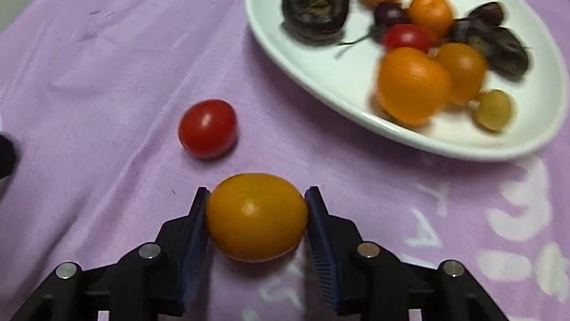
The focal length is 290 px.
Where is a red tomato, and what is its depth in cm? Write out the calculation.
Location: (207, 131)
Edge pixels: (178, 133), (236, 126)
Size in the image = √((236 − 178)² + (133 − 126)²) = 58 px
Real size ≈ 3.0 cm
Distance = focal length × real size ÷ size in the image = 290 × 3.0 ÷ 58 = 15.0 cm
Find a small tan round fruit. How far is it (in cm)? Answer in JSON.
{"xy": [495, 112], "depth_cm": 12.3}
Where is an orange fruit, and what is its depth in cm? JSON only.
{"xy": [413, 84], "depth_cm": 12.2}
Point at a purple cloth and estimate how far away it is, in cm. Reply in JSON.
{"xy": [91, 80], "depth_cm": 20.1}
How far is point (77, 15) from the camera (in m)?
0.275
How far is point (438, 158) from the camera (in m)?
0.140
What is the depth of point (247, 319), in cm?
10.7
